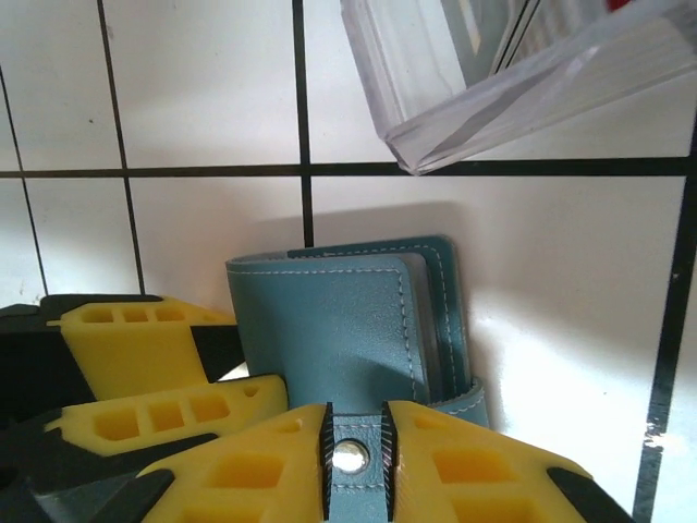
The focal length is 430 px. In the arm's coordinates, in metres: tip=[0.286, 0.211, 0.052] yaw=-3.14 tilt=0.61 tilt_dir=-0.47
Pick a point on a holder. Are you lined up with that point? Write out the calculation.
Holder: at (327, 327)
Spot straight below the gripper: (405, 381)
Gap right in the picture ~ -0.026 m
Gap up in the picture ~ 0.010 m
Picture right, in the arm's axes = (cos(yaw), sin(yaw)) = (cos(-3.14), sin(-3.14)) = (-1.000, -0.002)
Picture up, in the arm's axes = (-sin(yaw), cos(yaw)) = (0.002, -1.000)
Move = gap right * picture right + gap up * picture up = -0.026 * (-1.000, -0.002) + 0.010 * (0.002, -1.000) = (0.026, -0.010) m
New position = tip + move = (0.286, 0.211) + (0.026, -0.010) = (0.312, 0.201) m
Distance to move = sqrt(0.026**2 + (-0.010)**2) = 0.028 m
Lined up (within 0.02 m)? 0.028 >= 0.02, so no
